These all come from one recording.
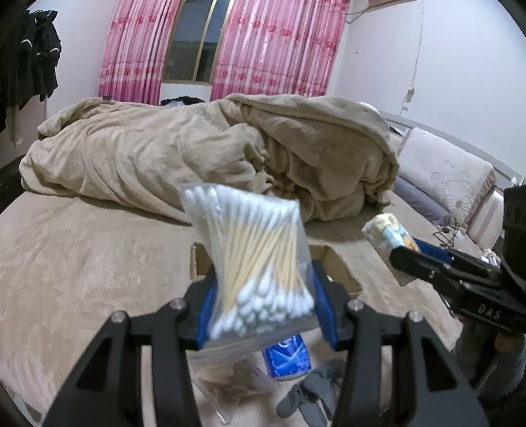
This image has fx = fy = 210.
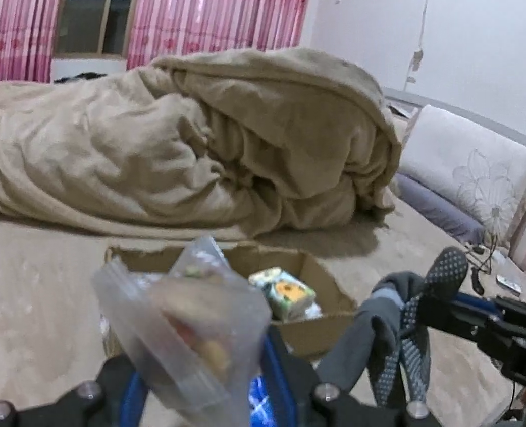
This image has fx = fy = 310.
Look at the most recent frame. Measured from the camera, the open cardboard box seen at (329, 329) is 30.6 cm away.
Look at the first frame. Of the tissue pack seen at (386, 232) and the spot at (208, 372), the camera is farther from the spot at (208, 372).
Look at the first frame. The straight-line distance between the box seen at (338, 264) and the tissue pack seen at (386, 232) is 23.1 cm.
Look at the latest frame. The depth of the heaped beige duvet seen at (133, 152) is 41.4 cm.
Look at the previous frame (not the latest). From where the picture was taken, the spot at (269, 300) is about 7.8 cm away.
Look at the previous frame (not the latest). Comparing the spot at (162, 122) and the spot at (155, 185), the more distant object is the spot at (162, 122).
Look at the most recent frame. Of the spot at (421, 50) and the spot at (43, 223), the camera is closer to the spot at (43, 223).
